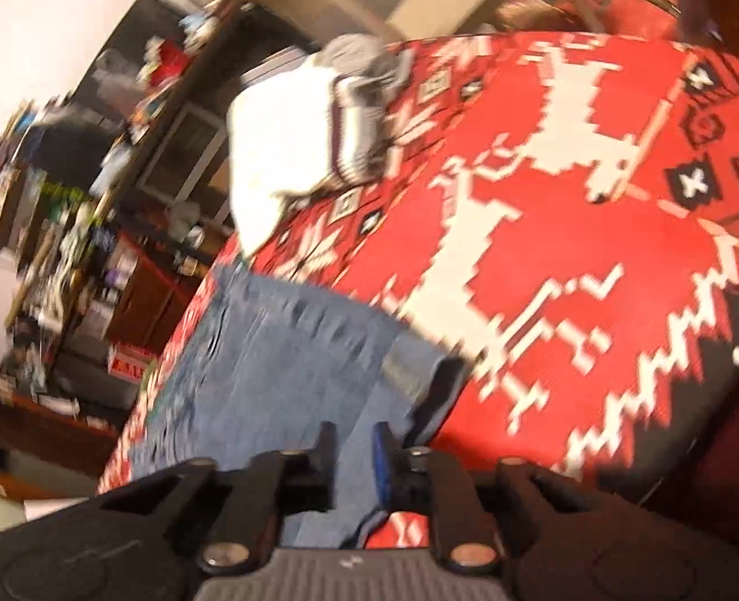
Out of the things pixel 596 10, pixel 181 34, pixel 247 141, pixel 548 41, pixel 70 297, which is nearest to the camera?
pixel 548 41

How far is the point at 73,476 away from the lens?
2.402 m

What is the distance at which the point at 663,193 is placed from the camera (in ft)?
0.467

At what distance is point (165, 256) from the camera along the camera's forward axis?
1.708 m

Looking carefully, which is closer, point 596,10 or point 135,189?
point 596,10

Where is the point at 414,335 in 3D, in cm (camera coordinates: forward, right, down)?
(20.0, 2.1, 1.7)

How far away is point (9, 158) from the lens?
1.344 m

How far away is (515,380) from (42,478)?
3.553 meters

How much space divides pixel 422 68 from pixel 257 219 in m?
0.236

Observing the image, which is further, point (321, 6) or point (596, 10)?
point (596, 10)

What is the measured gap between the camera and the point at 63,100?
1367mm

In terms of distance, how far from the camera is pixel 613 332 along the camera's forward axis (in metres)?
0.140

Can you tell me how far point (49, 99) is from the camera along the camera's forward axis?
1.371m

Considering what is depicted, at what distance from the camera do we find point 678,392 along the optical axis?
0.111 meters

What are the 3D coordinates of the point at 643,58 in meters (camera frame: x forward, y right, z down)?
(0.168, 0.152, -0.137)

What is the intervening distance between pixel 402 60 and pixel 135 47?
1620 mm

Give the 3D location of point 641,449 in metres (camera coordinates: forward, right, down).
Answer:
(0.113, 0.091, 0.048)

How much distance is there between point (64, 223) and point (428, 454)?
2.152m

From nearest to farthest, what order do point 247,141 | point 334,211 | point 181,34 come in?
1. point 334,211
2. point 247,141
3. point 181,34

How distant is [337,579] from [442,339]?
0.161 metres

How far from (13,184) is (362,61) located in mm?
2020

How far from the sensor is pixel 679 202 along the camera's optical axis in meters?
0.135
